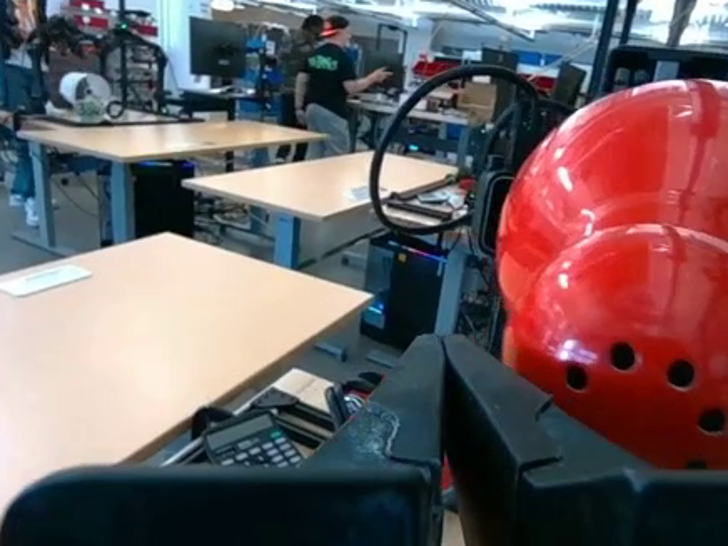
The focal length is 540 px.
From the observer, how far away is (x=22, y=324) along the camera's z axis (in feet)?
3.704

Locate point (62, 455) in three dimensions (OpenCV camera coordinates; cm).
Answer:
(-42.8, 25.9, 79.6)

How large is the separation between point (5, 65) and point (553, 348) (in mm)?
4189

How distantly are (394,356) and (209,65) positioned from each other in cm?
302.3

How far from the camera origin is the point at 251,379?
1040 millimetres

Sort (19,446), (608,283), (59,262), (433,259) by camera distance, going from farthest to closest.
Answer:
(433,259) → (59,262) → (19,446) → (608,283)

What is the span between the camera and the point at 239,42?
4.570 metres

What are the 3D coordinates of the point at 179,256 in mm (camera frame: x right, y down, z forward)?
(-531, -49, 1603)

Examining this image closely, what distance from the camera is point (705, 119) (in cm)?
12.3

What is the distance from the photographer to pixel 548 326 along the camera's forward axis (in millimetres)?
107

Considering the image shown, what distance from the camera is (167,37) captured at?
4741 mm

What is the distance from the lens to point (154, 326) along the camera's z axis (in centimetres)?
118.8

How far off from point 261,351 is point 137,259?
0.610m

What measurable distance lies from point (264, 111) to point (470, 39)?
85.15 inches

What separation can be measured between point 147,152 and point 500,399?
297.0 cm

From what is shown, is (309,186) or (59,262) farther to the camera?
(309,186)

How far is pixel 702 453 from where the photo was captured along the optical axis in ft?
0.307

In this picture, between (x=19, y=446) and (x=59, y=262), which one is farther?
(x=59, y=262)

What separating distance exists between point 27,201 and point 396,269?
2639 mm

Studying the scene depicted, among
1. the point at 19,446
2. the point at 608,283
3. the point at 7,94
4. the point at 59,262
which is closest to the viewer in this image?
the point at 608,283

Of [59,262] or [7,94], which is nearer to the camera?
[59,262]

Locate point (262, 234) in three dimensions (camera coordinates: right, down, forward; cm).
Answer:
(-66.6, -25.7, 365.8)

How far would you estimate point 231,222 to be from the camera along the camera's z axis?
11.991 feet
